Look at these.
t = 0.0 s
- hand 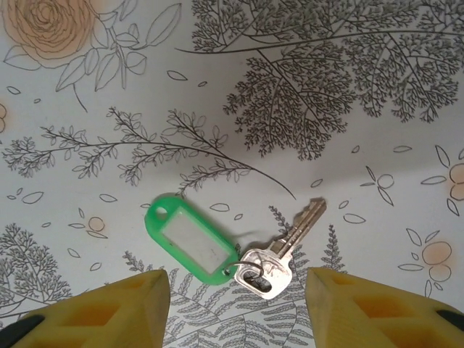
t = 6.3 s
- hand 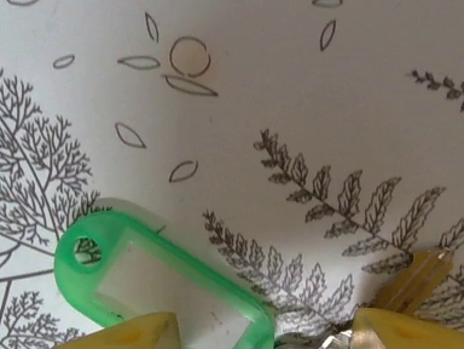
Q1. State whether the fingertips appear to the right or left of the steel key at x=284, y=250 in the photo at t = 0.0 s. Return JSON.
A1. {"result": "left"}

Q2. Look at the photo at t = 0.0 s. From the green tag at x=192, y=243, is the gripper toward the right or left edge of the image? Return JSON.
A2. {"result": "right"}

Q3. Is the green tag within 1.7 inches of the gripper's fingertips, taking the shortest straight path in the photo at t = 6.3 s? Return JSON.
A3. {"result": true}

